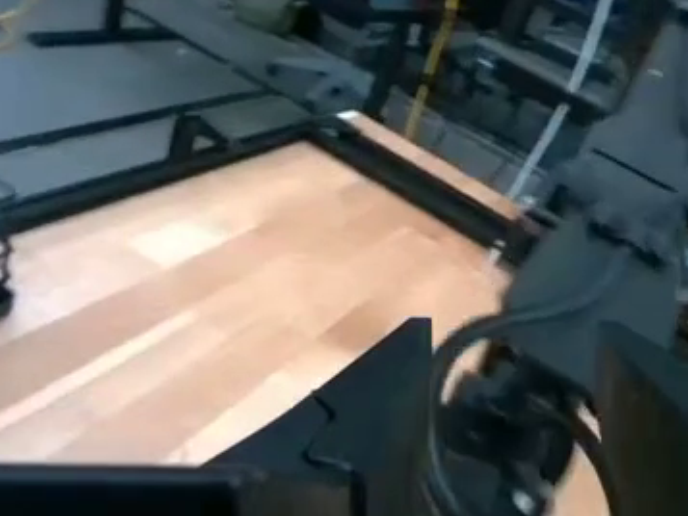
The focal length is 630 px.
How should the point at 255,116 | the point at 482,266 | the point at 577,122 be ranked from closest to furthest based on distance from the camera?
the point at 482,266 < the point at 577,122 < the point at 255,116

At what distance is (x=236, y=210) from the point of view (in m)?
0.69

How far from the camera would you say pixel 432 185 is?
2.813 feet

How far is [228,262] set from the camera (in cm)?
61.4

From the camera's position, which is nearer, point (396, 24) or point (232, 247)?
point (232, 247)

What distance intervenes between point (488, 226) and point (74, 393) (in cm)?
52.5

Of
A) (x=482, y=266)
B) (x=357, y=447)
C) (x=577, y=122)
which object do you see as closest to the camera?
(x=357, y=447)

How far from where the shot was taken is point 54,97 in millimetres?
2553

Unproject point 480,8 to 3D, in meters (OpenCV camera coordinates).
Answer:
(0.750, -1.373, 3.306)

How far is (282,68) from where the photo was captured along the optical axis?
348.2 cm

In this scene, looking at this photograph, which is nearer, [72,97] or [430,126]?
[72,97]

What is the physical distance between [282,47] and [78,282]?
3.49m

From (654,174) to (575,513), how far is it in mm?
304

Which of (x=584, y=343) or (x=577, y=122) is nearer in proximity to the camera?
(x=584, y=343)

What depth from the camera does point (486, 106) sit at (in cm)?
352.9

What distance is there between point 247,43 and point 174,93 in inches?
40.61

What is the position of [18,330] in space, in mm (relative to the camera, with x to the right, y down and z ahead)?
(-226, 50, 486)

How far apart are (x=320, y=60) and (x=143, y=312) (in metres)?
3.39

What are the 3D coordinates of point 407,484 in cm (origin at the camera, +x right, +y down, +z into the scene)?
(0.9, 3.0, 8.3)

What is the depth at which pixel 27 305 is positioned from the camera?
507mm

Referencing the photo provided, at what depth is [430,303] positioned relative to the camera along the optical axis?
0.66 m

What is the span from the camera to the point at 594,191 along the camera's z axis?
300 millimetres

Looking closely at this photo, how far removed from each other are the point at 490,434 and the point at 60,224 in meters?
0.47
